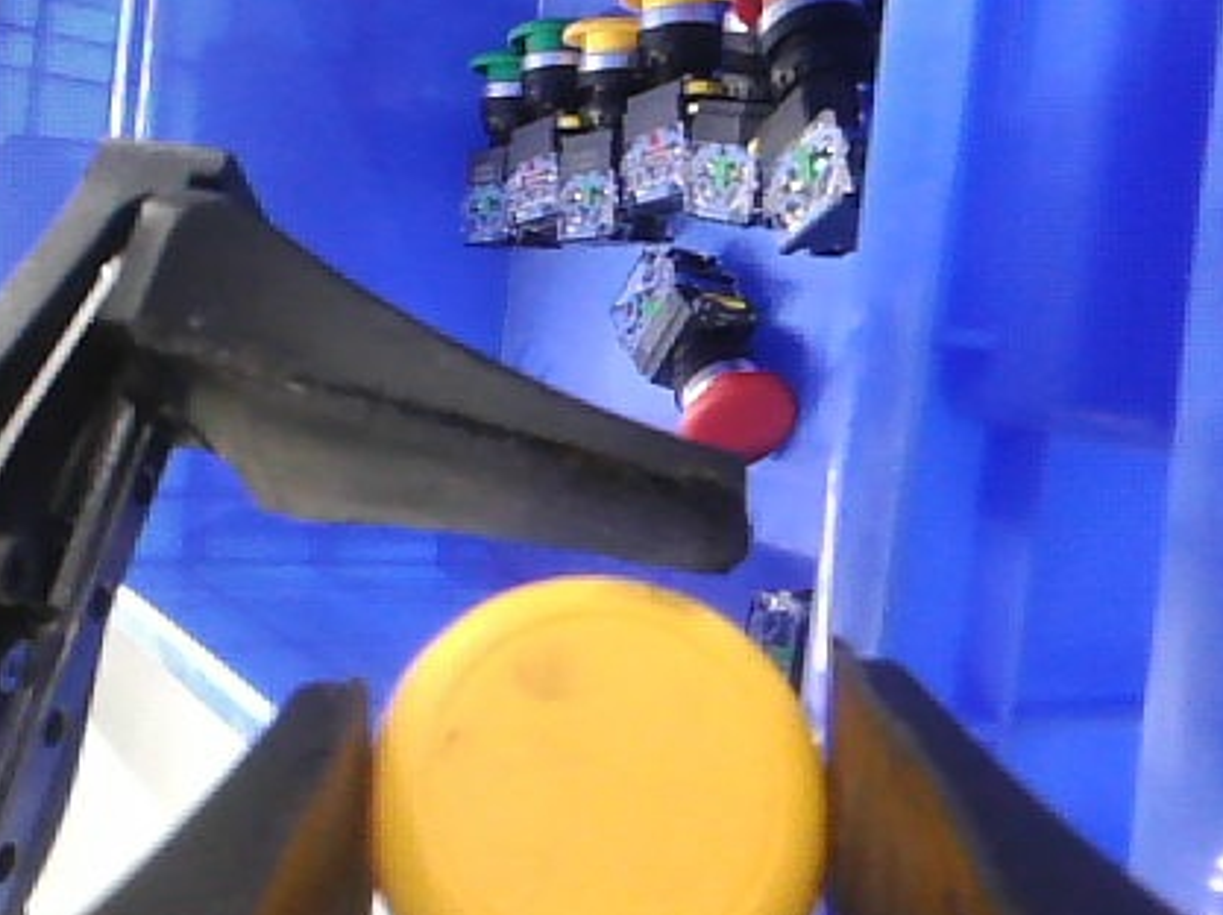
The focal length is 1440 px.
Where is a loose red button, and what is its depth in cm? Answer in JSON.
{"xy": [725, 400], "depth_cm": 43.7}
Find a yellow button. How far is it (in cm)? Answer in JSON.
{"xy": [602, 810], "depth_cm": 11.2}
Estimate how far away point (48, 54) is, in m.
0.877
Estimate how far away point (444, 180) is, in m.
0.599
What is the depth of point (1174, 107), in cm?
18.6
